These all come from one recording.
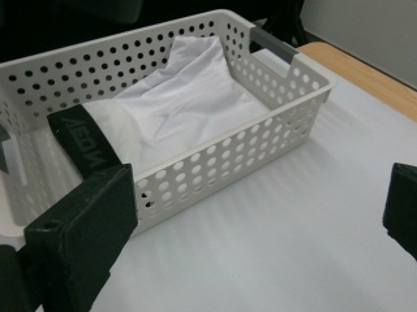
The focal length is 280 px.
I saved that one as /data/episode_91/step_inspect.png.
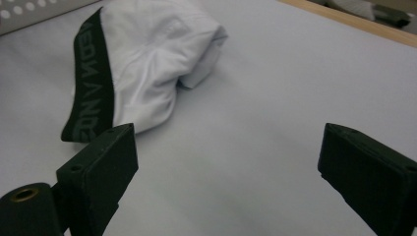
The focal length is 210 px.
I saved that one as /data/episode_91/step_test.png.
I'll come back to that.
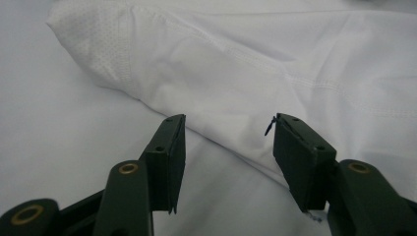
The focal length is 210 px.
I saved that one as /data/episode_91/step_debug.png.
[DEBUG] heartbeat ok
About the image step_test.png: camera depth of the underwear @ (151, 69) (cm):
19.2
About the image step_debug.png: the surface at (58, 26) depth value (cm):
10.2
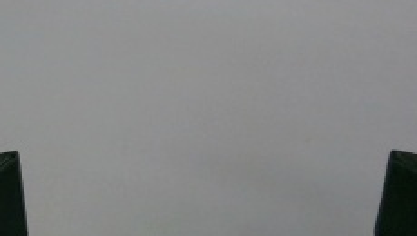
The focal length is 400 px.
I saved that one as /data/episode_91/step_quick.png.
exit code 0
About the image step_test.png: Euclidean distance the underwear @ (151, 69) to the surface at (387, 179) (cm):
17.7
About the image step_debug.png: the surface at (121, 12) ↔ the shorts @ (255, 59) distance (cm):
9.0
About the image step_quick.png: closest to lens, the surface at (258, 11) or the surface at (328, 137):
surface at (328, 137)
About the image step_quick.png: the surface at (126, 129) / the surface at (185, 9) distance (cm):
15.3
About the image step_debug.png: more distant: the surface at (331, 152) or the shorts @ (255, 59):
shorts @ (255, 59)
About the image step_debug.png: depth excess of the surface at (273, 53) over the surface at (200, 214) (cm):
5.2
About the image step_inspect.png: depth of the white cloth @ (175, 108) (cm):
34.3
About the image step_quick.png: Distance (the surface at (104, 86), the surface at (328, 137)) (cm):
14.5
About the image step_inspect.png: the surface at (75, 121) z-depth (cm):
31.4
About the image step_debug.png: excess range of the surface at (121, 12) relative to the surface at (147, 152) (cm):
4.4
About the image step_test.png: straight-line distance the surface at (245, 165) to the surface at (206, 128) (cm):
4.9
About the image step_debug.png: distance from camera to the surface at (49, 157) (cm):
12.4
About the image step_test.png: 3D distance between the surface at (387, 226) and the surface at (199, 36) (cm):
17.8
